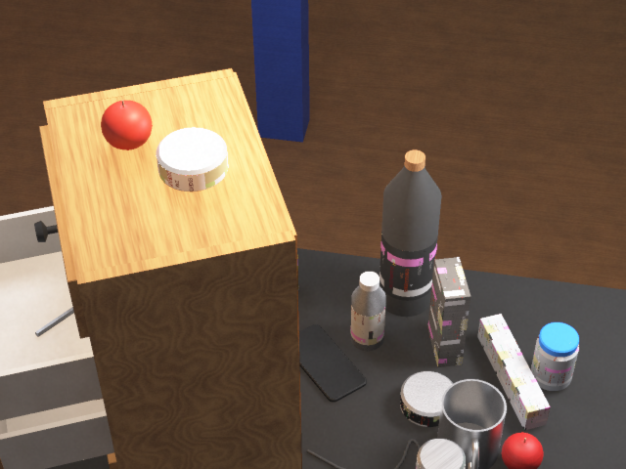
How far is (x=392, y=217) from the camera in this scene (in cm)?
182.1

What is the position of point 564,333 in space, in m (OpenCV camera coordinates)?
(0.378, 0.149, 1.812)

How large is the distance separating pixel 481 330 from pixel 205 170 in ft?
2.182

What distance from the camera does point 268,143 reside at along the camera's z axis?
139.06 inches

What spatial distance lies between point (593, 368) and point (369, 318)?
36.3cm

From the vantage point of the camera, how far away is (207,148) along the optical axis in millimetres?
1447

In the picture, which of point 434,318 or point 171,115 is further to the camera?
point 434,318

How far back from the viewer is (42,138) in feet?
5.062

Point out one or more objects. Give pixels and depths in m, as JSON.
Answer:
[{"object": "can", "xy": [424, 398], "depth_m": 1.809}]

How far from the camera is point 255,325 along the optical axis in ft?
4.835

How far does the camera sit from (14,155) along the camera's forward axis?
11.486 ft

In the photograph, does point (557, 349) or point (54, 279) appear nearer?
point (54, 279)

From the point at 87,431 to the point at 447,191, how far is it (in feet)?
6.459

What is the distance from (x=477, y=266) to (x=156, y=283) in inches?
75.19

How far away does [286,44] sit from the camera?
3.285 metres

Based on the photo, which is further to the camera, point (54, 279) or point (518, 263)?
point (518, 263)

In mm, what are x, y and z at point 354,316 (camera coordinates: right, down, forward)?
(65, 127, 1874)

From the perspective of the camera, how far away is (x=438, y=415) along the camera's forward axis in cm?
179.1
